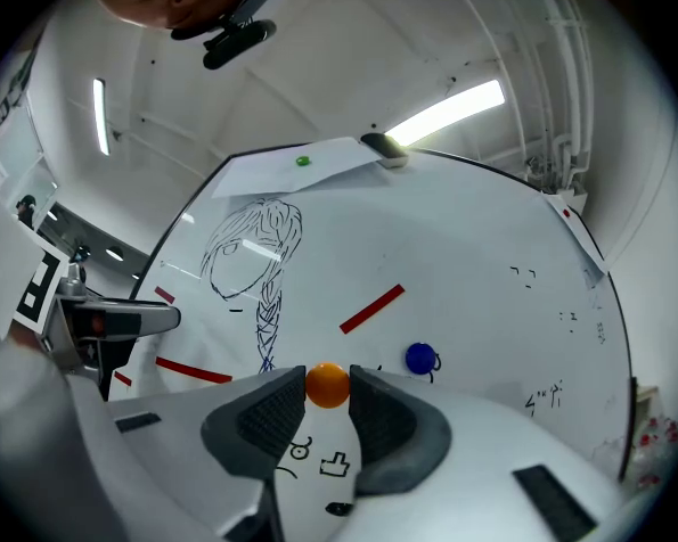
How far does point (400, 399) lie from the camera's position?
2.32 inches

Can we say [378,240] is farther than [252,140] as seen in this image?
No

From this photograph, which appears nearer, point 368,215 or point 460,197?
point 368,215

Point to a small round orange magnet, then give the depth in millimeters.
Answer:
(328,385), 99 millimeters

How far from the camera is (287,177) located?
299mm

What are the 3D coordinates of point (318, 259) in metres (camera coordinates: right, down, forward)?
(-0.024, -0.014, 0.203)

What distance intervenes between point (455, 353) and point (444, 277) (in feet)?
0.281

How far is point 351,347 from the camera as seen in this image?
15.1 cm

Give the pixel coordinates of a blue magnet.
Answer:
[421, 358]

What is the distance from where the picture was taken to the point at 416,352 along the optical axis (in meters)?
0.139

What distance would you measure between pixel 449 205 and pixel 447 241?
87mm

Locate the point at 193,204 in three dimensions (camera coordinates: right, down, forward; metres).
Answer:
(-0.314, -0.151, 0.292)

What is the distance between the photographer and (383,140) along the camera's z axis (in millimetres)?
310

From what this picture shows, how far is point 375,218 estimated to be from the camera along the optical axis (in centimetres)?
23.5

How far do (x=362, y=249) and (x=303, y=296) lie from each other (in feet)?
0.295

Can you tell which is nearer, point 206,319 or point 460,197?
point 206,319

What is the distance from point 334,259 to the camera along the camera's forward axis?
20.2cm

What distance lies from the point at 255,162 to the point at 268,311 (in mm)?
359

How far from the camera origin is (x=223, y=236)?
0.761 ft
